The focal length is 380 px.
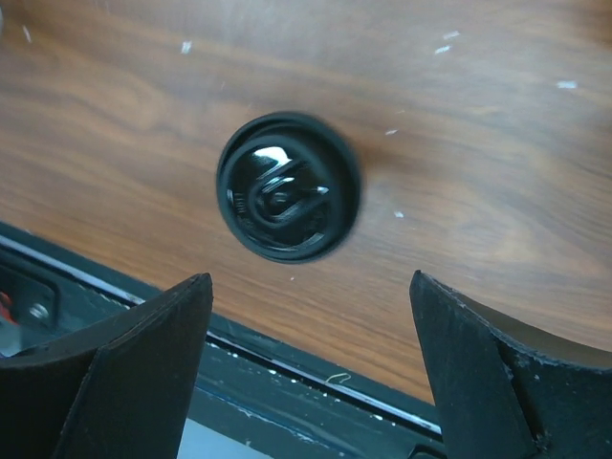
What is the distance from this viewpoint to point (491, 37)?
0.811ft

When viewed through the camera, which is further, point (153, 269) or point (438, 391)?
point (153, 269)

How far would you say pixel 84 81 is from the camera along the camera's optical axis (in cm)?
32.4

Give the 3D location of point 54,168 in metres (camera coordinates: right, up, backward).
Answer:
(-0.252, 0.065, -0.361)

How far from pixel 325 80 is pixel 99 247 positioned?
0.279 meters

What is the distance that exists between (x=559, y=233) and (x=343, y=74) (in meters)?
0.200

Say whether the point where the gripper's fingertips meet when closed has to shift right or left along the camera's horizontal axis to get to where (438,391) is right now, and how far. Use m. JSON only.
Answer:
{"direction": "right", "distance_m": 0.041}

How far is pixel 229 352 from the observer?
387 mm

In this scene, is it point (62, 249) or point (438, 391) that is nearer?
point (438, 391)

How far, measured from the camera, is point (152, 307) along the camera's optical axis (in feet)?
0.351

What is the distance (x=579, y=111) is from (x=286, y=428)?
385mm

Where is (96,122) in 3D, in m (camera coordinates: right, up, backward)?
(-0.195, 0.101, -0.334)

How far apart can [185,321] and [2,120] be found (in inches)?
14.74

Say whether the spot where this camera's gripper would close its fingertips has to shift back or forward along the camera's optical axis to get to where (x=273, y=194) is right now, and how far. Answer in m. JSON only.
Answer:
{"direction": "forward", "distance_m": 0.056}

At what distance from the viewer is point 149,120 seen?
32.2cm

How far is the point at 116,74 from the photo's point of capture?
31.5cm

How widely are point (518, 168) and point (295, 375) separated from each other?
276 mm

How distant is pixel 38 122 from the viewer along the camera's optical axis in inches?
13.71

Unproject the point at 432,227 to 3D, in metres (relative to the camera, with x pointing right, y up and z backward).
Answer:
(0.094, 0.007, -0.298)

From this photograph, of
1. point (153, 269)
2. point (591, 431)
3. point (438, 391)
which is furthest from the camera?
point (153, 269)

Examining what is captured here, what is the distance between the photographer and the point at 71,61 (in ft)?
1.051

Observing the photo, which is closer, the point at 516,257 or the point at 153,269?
the point at 516,257

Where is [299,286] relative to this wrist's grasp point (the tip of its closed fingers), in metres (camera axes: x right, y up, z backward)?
(-0.011, -0.028, -0.194)

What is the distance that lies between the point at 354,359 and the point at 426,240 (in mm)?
136

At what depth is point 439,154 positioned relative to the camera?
279mm

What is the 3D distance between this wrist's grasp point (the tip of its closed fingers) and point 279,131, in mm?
87

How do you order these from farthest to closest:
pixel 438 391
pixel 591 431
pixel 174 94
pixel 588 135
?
1. pixel 174 94
2. pixel 588 135
3. pixel 438 391
4. pixel 591 431
